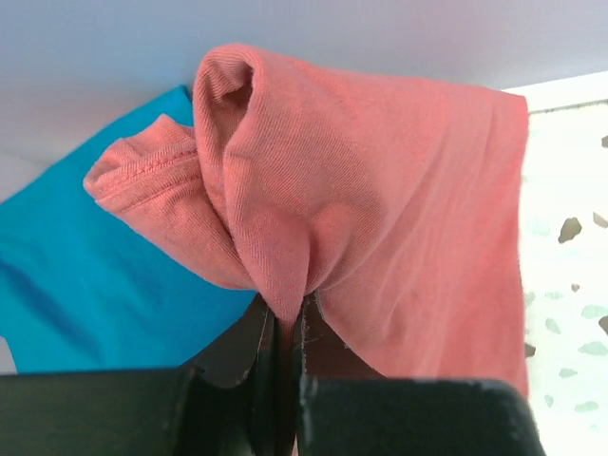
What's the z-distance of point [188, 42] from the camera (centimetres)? approx. 20.9 centimetres
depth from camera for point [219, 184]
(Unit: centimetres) approx. 10.7 centimetres
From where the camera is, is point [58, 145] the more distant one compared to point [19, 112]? yes
